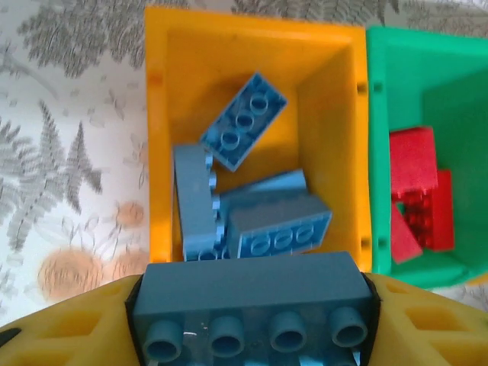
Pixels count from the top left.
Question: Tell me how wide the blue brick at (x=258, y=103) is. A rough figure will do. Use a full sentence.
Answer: The estimated width of the blue brick at (x=258, y=103) is 0.03 m.

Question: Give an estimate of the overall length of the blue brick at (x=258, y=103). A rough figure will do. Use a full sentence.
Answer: At full length, the blue brick at (x=258, y=103) measures close to 0.06 m.

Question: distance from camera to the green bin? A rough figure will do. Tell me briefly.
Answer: The camera depth at the green bin is 0.23 m.

